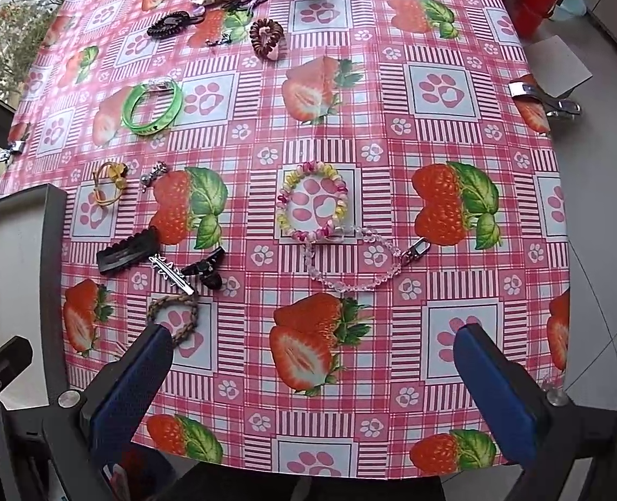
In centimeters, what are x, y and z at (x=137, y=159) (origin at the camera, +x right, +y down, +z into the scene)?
(-19.3, -10.0, 32.9)

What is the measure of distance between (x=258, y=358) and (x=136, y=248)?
0.164 m

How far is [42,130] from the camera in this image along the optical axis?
1.207 ft

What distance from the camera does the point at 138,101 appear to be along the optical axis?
0.342 meters

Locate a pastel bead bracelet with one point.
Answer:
(313, 204)

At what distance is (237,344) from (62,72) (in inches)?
20.66

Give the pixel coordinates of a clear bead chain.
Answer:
[364,261]

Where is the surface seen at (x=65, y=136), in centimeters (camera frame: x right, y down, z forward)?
(-34.4, -15.5, 35.6)

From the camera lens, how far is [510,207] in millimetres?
272

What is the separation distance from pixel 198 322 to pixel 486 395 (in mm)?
262

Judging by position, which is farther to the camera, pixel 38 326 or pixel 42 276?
pixel 38 326

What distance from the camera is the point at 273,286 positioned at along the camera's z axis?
0.951 ft

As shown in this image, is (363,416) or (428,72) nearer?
(363,416)

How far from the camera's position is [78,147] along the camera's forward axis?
1.144ft

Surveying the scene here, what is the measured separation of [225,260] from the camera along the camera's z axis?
0.299 meters

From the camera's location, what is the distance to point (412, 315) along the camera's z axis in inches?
10.71

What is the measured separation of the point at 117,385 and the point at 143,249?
0.255 m

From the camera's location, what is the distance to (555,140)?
2.732 feet

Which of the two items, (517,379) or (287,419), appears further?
(287,419)
